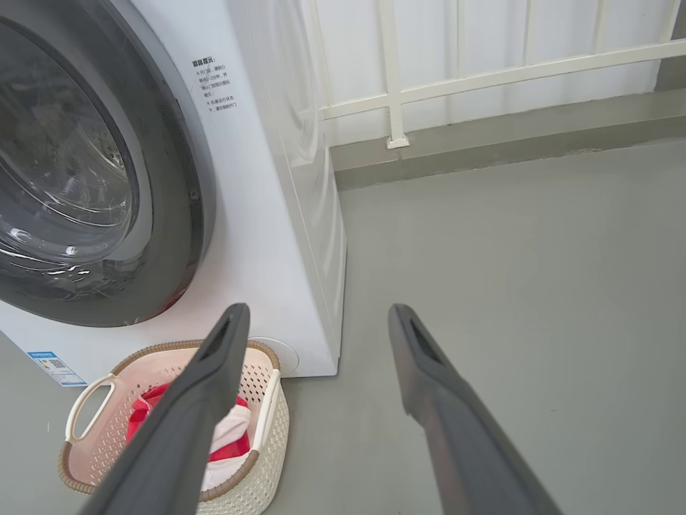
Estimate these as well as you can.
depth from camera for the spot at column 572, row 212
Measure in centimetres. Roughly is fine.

85 centimetres or so.

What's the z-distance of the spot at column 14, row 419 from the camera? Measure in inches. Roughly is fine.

It's about 25 inches away.

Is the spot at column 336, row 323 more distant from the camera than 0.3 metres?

Yes

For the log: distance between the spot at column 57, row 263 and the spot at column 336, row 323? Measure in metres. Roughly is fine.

About 0.44 metres, straight-line.

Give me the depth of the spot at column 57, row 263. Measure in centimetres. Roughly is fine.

The spot at column 57, row 263 sits about 45 centimetres away.

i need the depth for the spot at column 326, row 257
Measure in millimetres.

599 millimetres or so.

